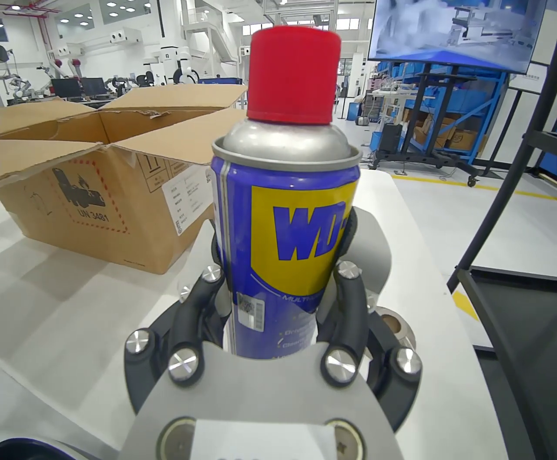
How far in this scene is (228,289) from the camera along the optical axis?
4.00 inches

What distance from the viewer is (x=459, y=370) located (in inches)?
6.59

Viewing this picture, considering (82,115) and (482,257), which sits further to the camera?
(482,257)

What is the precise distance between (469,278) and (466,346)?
17.13 inches

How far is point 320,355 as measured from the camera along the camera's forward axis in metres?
0.06

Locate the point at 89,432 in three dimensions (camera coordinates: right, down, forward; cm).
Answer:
(-13.4, 15.6, 14.0)

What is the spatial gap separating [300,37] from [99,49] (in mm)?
7595

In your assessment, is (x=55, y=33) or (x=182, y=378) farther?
(x=55, y=33)

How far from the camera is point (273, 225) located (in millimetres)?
74

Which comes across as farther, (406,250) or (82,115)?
(82,115)

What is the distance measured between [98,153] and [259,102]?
17.6 centimetres

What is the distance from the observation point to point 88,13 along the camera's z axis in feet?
14.40

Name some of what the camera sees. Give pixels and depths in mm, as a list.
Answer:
- open box (87, 192): 210 mm
- table (65, 312): 220 mm
- spray can (283, 183): 67 mm
- red cap (292, 73): 65 mm

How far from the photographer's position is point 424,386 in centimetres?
16.1

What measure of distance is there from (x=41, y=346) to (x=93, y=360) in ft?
0.21

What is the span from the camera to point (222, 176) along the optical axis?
0.243 feet

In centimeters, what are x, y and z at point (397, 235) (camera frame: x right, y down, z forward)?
(20.4, 1.6, 32.3)

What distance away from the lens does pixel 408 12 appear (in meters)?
1.62
